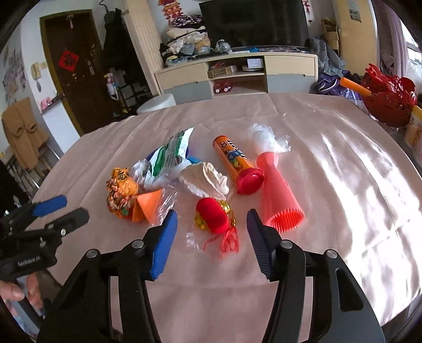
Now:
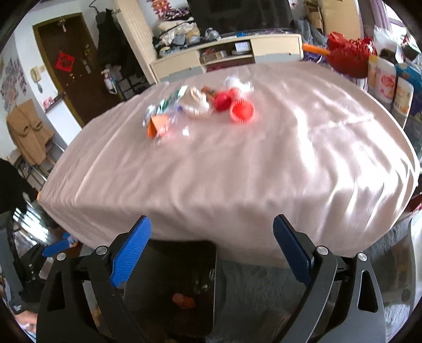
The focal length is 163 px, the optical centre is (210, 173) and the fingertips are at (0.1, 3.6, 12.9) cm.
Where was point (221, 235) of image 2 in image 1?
out of view
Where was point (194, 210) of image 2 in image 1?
out of view
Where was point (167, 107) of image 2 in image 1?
[161, 172]
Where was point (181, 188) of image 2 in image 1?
[188, 339]
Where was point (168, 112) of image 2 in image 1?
[163, 184]
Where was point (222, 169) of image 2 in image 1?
[242, 328]
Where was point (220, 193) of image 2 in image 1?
out of view
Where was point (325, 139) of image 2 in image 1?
[377, 264]
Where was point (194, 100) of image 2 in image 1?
[207, 181]
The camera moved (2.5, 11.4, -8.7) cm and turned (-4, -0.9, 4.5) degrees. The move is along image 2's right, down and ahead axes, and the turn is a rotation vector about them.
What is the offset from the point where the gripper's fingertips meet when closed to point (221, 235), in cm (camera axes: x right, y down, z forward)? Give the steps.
Match in image 1: out of view, so can't triangulate
Estimated depth ≈ 18.0 cm
Right of the camera ≈ 1.3 cm
Down from the camera ≈ 7.2 cm
Offset = (right, down, depth) - fingertips = (1.3, 7.2, 18.0) - (0.1, 3.6, 12.9) = (1.2, 3.6, 5.1) cm
Between the fingers? no
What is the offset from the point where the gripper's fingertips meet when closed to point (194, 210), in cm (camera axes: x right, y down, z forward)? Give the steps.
Match in image 1: out of view, so can't triangulate
Estimated depth ≈ 16.0 cm
Right of the camera = (x - centre x) × depth / focal length = (194 - 210) × 16.0 / 163 = -1.6 cm
Down from the camera = (y - centre y) × depth / focal length = (210 - 173) × 16.0 / 163 = 3.6 cm
Offset = (right, down, depth) - fingertips = (-1.6, 3.6, 16.0) - (0.1, 3.6, 12.9) = (-1.7, 0.0, 3.1) cm
Between the fingers? no
